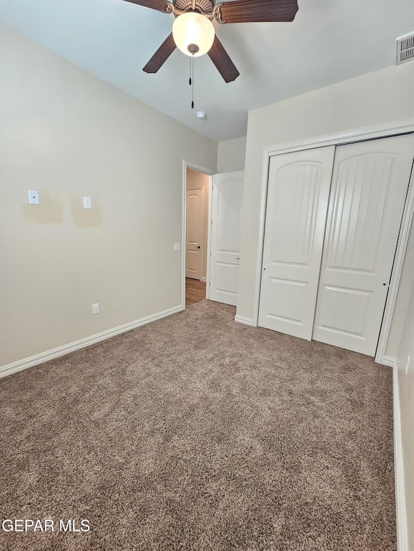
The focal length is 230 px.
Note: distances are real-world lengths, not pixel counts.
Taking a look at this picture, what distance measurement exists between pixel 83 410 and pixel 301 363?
201cm

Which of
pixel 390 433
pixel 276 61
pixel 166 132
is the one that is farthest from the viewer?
pixel 166 132

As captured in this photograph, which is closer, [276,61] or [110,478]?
[110,478]

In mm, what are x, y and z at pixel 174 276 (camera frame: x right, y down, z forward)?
(-504, 20, 3570)

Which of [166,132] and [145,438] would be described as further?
[166,132]

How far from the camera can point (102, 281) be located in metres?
2.67

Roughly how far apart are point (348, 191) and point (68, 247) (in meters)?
2.97

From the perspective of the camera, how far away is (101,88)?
238 cm

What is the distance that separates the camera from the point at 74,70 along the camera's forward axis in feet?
7.09

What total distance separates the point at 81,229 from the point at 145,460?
7.01ft

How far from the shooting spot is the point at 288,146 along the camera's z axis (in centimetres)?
262

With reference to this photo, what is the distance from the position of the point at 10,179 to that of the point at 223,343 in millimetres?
2595

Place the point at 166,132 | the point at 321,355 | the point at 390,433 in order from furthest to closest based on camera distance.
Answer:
the point at 166,132, the point at 321,355, the point at 390,433

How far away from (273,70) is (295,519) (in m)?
3.25

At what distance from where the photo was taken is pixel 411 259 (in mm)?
2121

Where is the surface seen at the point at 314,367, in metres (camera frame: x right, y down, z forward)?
(1.08, 0.93, 2.29)

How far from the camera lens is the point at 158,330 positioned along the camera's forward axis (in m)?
3.04

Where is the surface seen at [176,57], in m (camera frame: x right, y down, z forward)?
(-0.26, -1.90, 1.97)

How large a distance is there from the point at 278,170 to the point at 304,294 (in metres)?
1.55

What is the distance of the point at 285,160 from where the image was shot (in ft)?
8.82

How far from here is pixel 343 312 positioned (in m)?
2.57

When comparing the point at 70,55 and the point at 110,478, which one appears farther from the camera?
the point at 70,55

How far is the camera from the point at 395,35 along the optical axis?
5.65 ft
